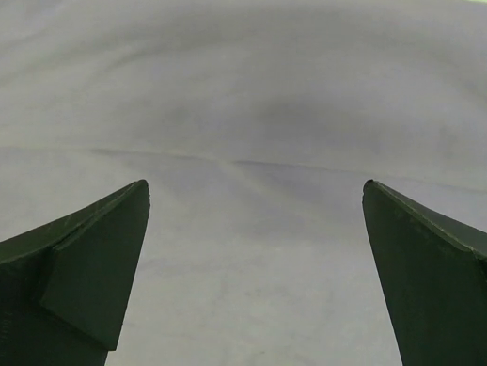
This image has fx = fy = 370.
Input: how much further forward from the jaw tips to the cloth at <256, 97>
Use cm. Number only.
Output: 7.7
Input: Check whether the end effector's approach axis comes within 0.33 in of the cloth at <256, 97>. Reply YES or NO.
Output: NO
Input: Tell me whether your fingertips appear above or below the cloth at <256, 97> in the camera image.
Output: below
